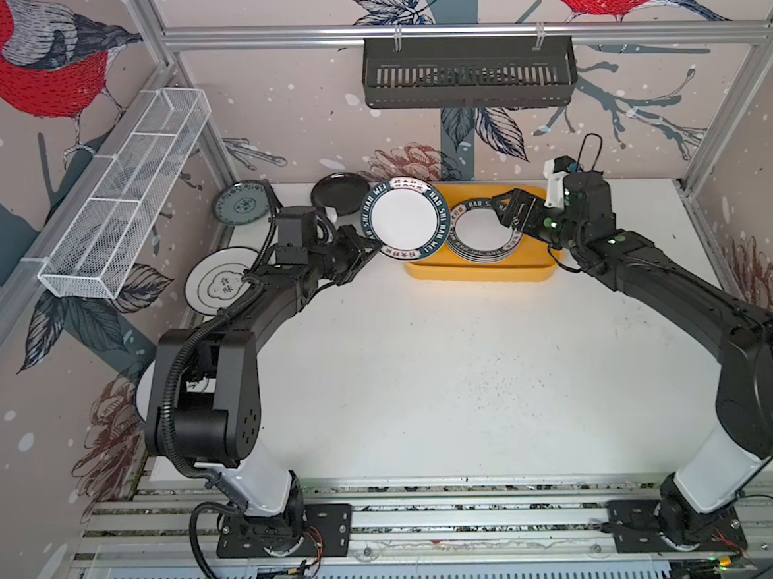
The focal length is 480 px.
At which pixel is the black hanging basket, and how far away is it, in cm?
(427, 76), 106.7 cm
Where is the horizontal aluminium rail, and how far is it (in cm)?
(565, 35), 91.8 cm
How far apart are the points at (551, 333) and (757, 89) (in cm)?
67.9
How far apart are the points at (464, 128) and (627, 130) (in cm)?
39.3
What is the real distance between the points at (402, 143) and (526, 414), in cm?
67.7
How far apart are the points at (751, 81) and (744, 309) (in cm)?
73.1
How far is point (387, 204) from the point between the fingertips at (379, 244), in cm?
9.0
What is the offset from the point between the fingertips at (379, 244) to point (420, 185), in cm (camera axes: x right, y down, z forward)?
7.6, -11.9, 5.8
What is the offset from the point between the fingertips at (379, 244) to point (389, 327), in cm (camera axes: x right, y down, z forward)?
1.3, 17.0, 5.7
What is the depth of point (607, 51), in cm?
100.7
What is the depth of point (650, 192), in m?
1.215
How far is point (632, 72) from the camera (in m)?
1.034
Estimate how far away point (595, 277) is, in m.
0.661
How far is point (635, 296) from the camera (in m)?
0.618
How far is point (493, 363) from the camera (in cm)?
92.2
